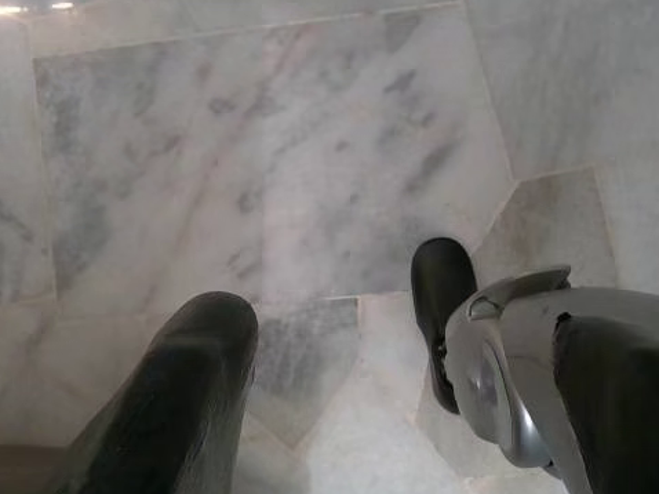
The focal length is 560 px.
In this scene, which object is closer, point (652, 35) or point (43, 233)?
point (652, 35)

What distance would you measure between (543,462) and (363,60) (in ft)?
1.639

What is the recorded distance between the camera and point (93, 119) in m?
0.687

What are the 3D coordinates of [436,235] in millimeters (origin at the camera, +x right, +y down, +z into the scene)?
(124, -13, 641)

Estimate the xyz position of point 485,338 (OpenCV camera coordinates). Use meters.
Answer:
(0.089, 0.052, 0.310)

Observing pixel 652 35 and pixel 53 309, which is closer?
pixel 652 35

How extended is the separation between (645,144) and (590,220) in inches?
4.15

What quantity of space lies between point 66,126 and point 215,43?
0.684 ft

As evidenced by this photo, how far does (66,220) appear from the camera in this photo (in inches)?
27.30

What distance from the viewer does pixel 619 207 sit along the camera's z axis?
0.620 metres

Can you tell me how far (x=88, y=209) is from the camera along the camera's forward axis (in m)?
0.690

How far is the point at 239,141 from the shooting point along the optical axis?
2.188 feet

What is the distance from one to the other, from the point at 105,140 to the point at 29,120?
0.327 ft

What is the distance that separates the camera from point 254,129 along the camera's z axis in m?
0.665

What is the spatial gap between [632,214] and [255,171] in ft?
1.436

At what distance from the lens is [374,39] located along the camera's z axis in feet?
2.125

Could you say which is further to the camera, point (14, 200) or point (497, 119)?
point (14, 200)

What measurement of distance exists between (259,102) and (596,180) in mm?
399

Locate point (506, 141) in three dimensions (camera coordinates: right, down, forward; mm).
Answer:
(203, -120, 632)

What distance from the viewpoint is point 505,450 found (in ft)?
0.943

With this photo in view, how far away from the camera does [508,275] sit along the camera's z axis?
2.075ft
